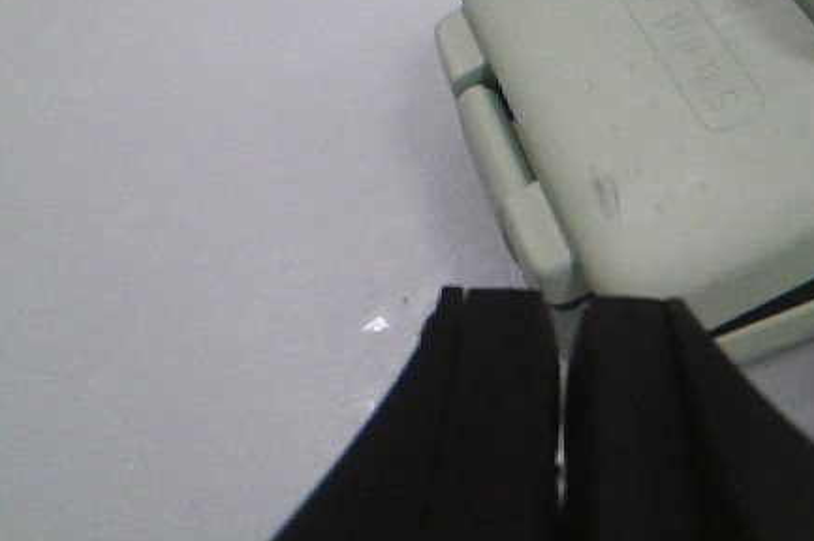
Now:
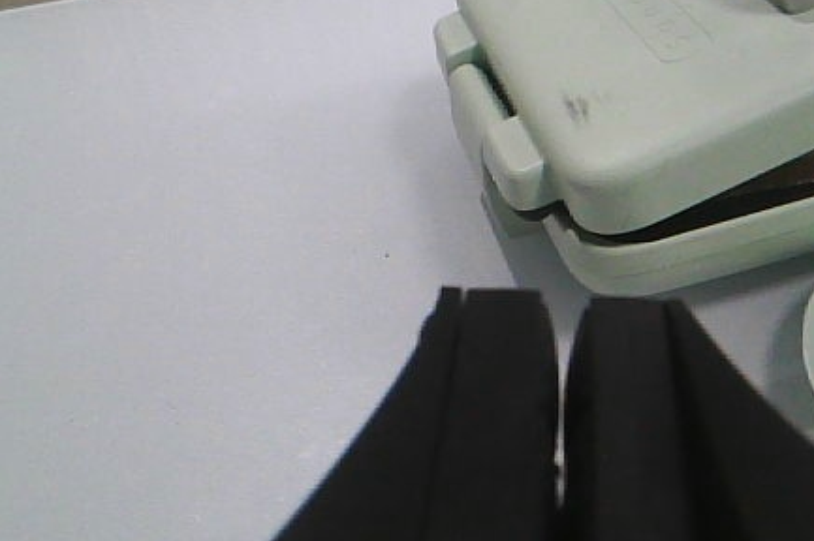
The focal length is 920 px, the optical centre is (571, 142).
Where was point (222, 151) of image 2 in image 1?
[220, 151]
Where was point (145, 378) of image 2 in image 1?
[171, 468]
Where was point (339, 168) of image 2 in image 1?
[348, 173]
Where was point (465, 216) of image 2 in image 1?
[489, 242]
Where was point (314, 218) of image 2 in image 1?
[327, 246]
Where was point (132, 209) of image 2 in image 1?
[133, 236]
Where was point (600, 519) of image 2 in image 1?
on the gripper
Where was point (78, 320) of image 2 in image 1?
[93, 390]
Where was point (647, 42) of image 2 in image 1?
[687, 94]
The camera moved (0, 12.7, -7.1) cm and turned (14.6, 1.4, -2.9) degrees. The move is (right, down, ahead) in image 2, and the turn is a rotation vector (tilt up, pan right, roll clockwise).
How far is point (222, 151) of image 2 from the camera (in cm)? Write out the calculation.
In image 1: (220, 151)
Lens distortion: small
Corrected for the turn = (220, 151) rotated by (-14.6, -1.4, 2.9) degrees = (175, 373)
Parallax in y = 373 - 151 = 222 px
Pixels from centre = 373 - 142 = 231 px
Depth = (focal length * move down - pixels from centre * move ahead) / parallax = (920 * 12.7 - 231 * (-7.1)) / 222 = (11684 - (-1640.1)) / 222 = 13324.1 / 222 = 60.0 cm
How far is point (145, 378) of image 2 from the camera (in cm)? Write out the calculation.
In image 1: (171, 468)
Lens distortion: small
Corrected for the turn = (171, 468) rotated by (-14.6, -1.4, 2.9) degrees = (62, 745)
Parallax in y = 745 - 378 = 367 px
Pixels from centre = 745 - 142 = 603 px
Depth = (focal length * move down - pixels from centre * move ahead) / parallax = (920 * 12.7 - 603 * (-7.1)) / 367 = (11684 - (-4281.3)) / 367 = 15965.3 / 367 = 43.5 cm
